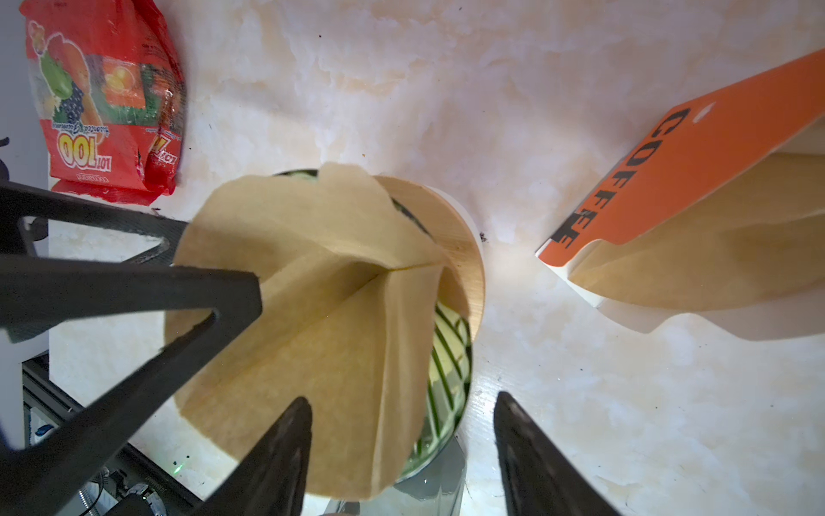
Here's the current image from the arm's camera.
wrist view, how much up or down to line the jaws with the orange COFFEE filter pack near (x=692, y=169)? Report lengths in meters. Digits only. Count up as positive. 0.062
how far left-right is the orange COFFEE filter pack near (x=692, y=169) relative to the hand
Report lengths in meters. Digits only. Count right as positive. 0.114
How far should I advance the hand so its fingertips are level with the orange COFFEE filter pack near (x=692, y=169)? Report lengths in meters. Digits only. 0.049
